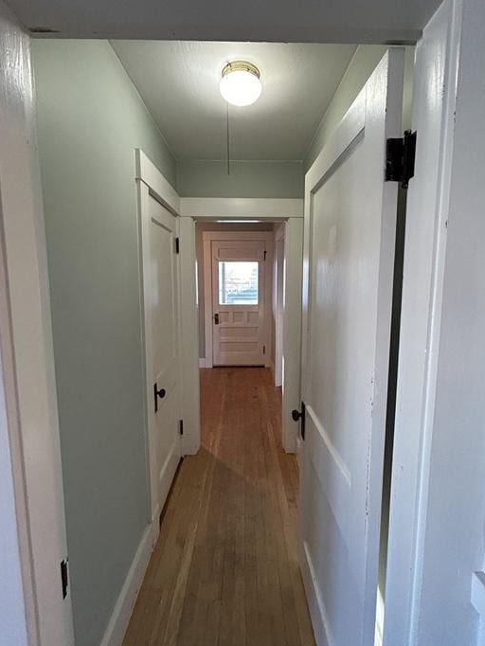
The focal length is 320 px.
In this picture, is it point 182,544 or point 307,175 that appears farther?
point 182,544

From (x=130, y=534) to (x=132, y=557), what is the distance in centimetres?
12

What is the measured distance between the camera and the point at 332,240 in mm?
1020

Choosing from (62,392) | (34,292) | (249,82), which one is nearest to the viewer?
(34,292)

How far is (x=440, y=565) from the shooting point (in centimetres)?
57

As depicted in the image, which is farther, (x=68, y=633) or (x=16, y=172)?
(x=68, y=633)

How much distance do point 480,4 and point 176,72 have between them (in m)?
1.29

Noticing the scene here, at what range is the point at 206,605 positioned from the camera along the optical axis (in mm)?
1525

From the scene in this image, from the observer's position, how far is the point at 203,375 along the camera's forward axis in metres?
4.86

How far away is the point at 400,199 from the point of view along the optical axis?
791 mm

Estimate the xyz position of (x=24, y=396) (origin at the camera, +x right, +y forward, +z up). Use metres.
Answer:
(-0.37, 0.55, -0.12)

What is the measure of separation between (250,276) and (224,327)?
0.93m

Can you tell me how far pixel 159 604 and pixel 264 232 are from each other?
4.36 m

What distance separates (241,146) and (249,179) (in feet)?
0.95

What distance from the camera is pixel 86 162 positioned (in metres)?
1.07

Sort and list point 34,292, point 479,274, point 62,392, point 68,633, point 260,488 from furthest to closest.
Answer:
point 260,488, point 62,392, point 68,633, point 34,292, point 479,274

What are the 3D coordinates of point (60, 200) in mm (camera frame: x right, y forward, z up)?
(-518, 909, 352)

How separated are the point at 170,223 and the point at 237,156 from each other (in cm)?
71

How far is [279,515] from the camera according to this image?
207cm

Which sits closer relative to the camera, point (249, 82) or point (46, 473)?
point (46, 473)

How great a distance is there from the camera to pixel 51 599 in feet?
2.08

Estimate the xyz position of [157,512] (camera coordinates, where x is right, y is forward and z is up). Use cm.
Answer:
(-48, 189, -109)

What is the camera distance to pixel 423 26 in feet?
1.70
